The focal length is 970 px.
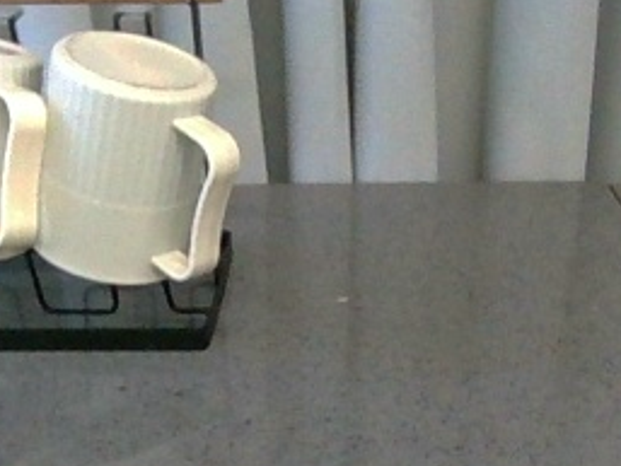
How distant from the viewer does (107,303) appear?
552 millimetres

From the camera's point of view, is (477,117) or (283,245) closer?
(283,245)

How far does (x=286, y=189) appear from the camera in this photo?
29.09 inches

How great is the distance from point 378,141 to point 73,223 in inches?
13.09

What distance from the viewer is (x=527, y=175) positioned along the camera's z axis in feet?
2.451

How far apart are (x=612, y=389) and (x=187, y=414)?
0.207 m

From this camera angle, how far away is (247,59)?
0.719 m

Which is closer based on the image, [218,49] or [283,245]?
[283,245]

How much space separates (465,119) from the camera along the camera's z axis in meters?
0.753

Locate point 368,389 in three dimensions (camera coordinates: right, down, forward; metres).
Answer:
(0.028, 0.078, 0.470)

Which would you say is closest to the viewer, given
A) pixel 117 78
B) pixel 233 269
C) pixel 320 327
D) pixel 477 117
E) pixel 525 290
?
pixel 117 78

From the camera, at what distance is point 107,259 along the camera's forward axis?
46.2 centimetres

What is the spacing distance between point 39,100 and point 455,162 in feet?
1.293

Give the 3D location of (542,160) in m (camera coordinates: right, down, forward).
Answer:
(0.176, -0.054, 0.742)

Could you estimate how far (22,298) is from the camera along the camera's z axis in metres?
0.563

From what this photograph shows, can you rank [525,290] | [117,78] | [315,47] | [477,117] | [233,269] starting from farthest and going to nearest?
[477,117] → [315,47] → [233,269] → [525,290] → [117,78]

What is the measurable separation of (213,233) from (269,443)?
0.331ft

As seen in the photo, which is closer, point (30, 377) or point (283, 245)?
point (30, 377)

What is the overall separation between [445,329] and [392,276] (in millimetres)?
73

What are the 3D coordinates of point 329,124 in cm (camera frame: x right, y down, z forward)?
(1.4, -8.0, 73.5)

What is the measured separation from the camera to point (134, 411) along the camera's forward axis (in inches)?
17.95

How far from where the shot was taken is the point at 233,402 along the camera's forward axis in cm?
46.1

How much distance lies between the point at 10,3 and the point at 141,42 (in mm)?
77
